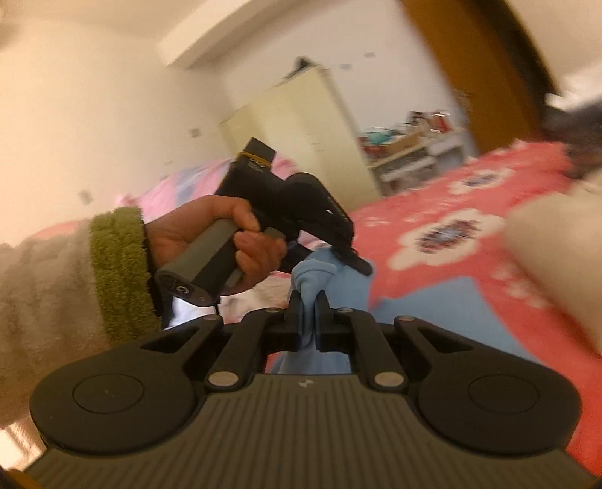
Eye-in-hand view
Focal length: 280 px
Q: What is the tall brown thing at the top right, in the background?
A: A door
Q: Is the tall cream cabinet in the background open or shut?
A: Shut
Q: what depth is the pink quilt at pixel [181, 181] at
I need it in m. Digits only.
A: 1.11
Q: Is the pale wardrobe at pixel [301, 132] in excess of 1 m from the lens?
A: Yes.
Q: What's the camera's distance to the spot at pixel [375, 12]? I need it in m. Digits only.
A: 2.09
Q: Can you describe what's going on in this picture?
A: In a bedroom-like room, a hand in a fuzzy sleeve holds a black gripper device near a blue cloth on a red floral cover, with another black gripper in the foreground.
